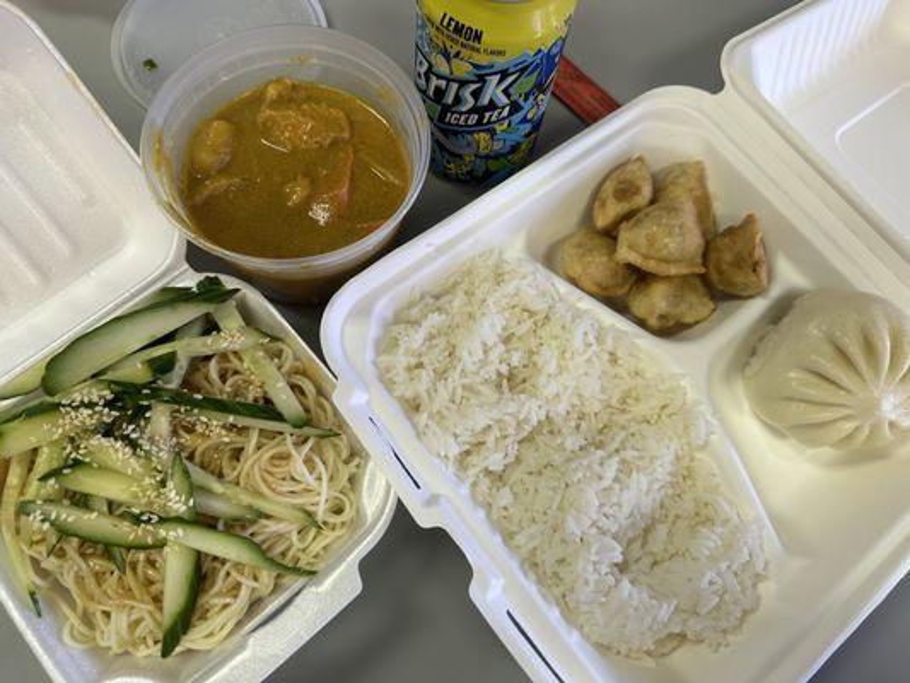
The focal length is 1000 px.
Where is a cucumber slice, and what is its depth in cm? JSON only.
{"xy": [221, 408], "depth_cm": 38.1}
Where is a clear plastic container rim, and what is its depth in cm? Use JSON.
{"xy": [253, 46], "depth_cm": 41.7}
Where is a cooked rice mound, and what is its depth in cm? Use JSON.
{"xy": [579, 456], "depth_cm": 38.5}
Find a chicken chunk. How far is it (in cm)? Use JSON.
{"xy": [303, 127], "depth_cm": 40.7}
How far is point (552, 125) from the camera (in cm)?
48.2
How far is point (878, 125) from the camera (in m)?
0.480
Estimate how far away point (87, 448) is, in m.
0.376
